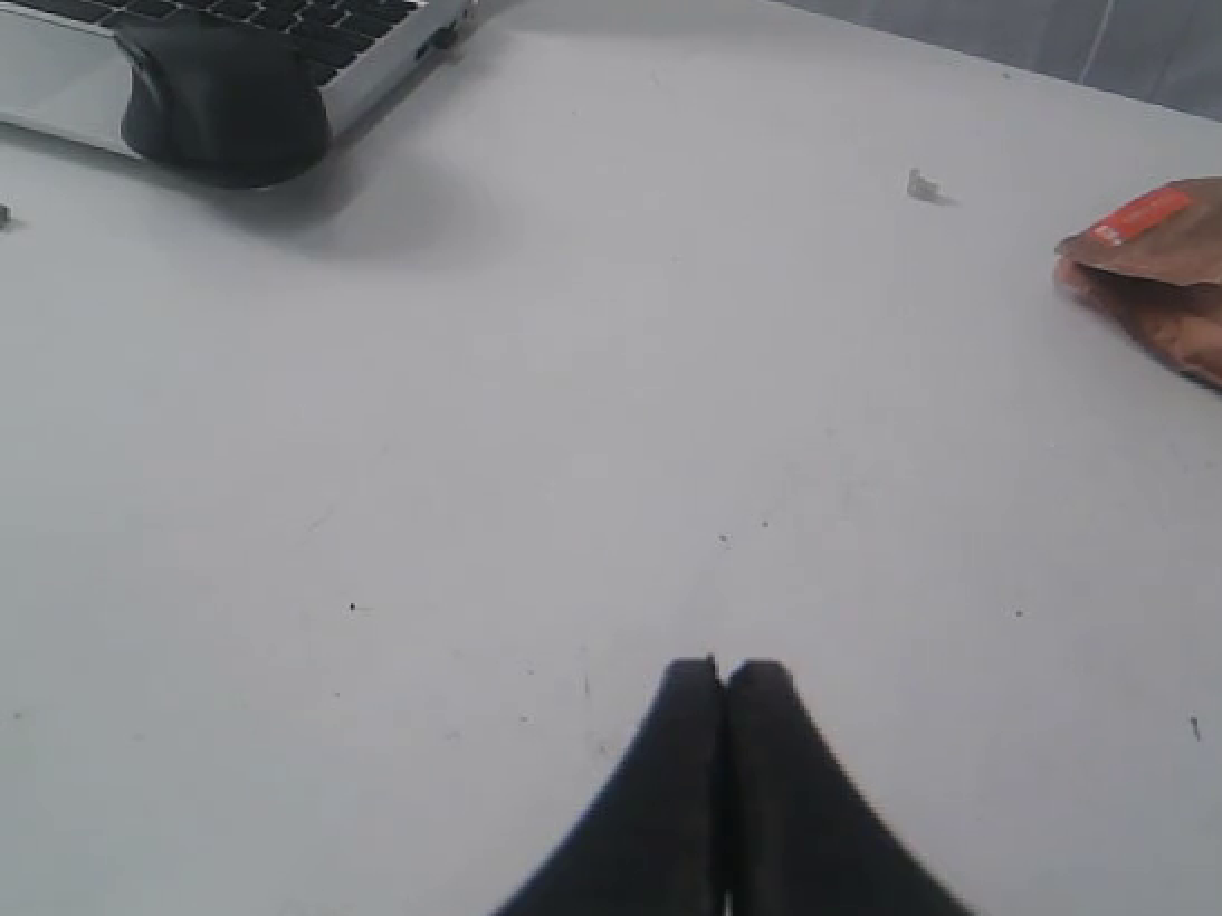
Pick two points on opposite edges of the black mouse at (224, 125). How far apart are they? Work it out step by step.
Physical span ≈ 6.3 cm
Opposite edges: (218, 23), (229, 186)
Span in pixels = √((229 - 218)² + (186 - 23)²) = 163 px
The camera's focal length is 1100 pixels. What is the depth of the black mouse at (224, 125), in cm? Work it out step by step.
Distance = focal length · physical span / span in pixels = 1100 · 6.3 / 163 = 42.5 cm
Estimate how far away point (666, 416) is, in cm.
37.5
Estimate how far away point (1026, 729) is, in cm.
30.5
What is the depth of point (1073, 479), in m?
0.39
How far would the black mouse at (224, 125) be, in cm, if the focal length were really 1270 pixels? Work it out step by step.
Distance = focal length · physical span / span in pixels = 1270 · 6.3 / 163 = 49.1 cm
